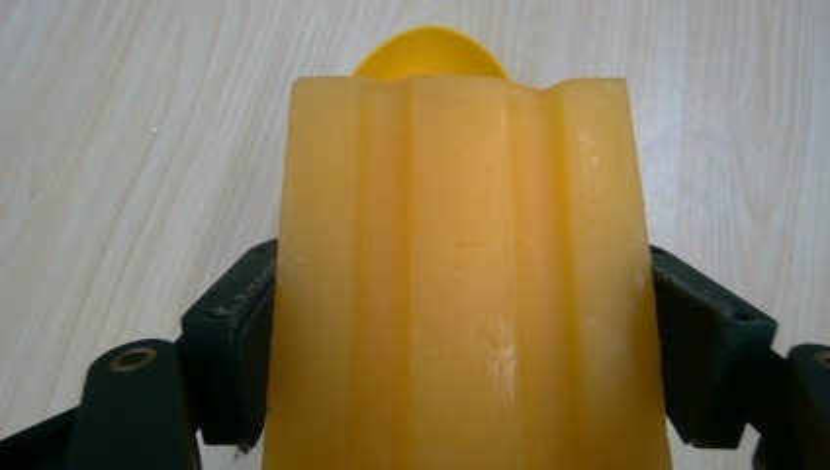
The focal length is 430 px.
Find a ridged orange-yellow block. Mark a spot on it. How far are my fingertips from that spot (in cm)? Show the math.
Where the fingertips would meet: at (451, 263), depth ≈ 11.4 cm
Ridged orange-yellow block: at (468, 349), depth ≈ 7.2 cm
Forward = object depth - fingertip depth = 7.2 - 11.4 = -4.2 cm
Right of the fingertips ≈ -0.1 cm
Down from the fingertips ≈ 1.2 cm
Straight-line distance = √(forward² + right² + down²) = √((-4.2)² + (-0.1)² + 1.2²) = 4.4 cm
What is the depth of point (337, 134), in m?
0.081
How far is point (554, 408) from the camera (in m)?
0.071
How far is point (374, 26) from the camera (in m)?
0.232
